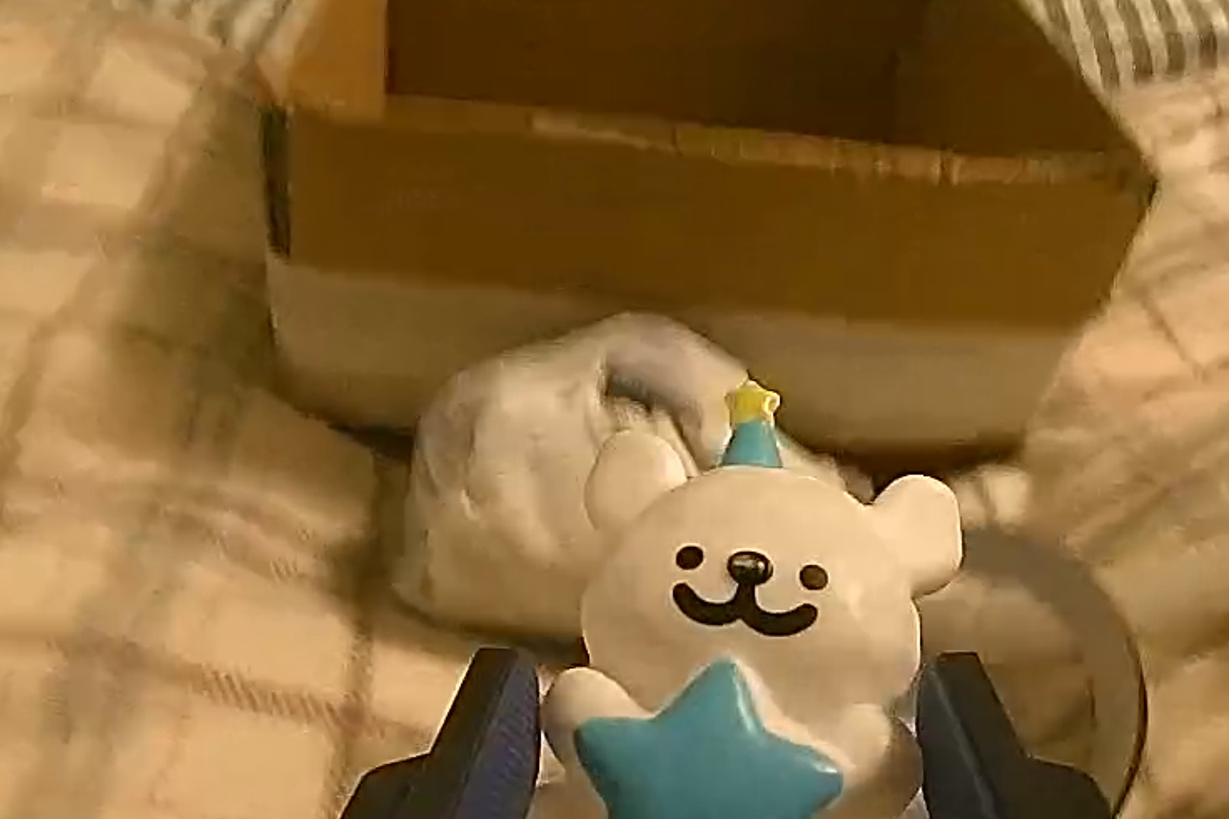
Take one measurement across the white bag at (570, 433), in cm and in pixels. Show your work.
Real size: about 8.2 cm
Opposite edges: (424, 612), (665, 319)
Size in pixels = sqrt((665 - 424)^2 + (612 - 319)^2) = 379 px
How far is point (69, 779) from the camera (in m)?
0.141
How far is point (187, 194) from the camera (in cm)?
27.8
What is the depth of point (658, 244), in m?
0.226
